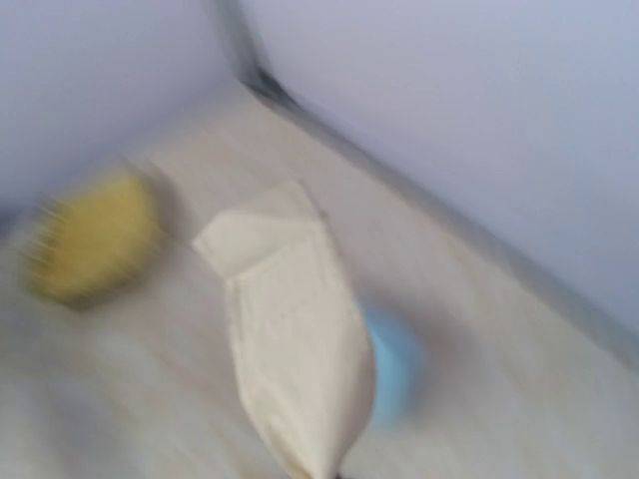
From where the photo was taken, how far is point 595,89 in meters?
0.285

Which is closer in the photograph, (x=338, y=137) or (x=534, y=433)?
(x=534, y=433)

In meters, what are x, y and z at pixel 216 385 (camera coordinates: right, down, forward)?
(-0.078, 0.116, 0.394)

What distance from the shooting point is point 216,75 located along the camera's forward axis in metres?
0.809

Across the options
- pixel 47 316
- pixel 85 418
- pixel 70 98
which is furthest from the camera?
pixel 70 98

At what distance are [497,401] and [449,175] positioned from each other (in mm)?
233

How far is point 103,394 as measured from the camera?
1.358ft

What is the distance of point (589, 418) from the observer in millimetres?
301

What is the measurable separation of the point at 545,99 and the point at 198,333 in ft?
1.097

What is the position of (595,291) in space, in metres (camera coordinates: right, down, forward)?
(0.218, 0.040, 0.364)

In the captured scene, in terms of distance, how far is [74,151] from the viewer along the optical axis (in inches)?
28.75

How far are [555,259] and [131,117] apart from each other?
641 millimetres

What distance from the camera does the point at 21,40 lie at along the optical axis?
61.0 centimetres

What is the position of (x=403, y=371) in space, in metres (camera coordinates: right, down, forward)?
(0.060, 0.088, 0.331)

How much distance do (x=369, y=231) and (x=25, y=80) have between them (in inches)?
21.01

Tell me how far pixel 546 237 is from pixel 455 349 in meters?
0.133

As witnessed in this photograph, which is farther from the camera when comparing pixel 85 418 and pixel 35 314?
pixel 35 314

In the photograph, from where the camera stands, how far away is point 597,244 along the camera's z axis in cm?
36.2

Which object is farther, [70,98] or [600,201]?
[70,98]

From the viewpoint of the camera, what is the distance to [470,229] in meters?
0.435

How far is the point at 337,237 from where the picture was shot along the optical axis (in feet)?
1.543

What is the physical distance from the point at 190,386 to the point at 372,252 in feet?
0.631

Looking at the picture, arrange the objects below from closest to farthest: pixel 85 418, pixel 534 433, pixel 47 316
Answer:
pixel 534 433, pixel 85 418, pixel 47 316
